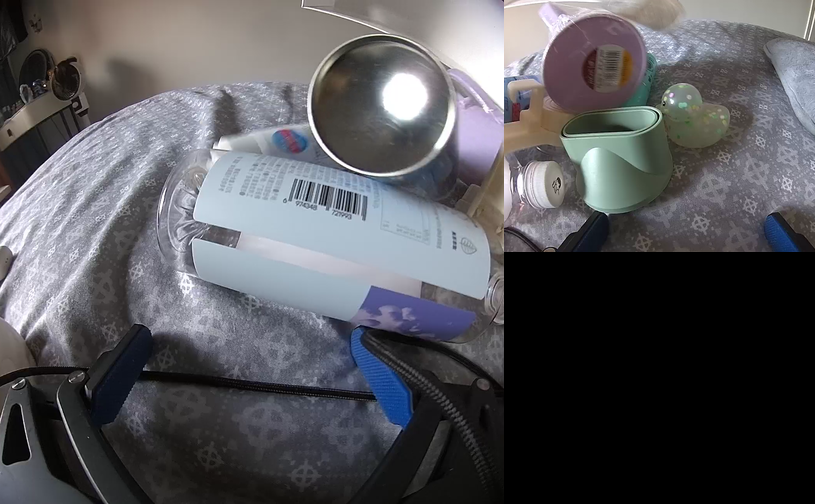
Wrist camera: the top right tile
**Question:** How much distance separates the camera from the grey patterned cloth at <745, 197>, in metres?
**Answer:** Depth: 0.109 m.

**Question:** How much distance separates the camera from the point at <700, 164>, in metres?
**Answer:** Depth: 0.132 m.

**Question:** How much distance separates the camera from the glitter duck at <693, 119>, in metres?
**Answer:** Depth: 0.131 m.

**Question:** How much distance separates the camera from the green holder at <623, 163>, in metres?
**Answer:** Depth: 0.106 m.

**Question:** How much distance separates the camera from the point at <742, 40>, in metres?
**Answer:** Depth: 0.341 m.

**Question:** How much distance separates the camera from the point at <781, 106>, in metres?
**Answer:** Depth: 0.179 m.

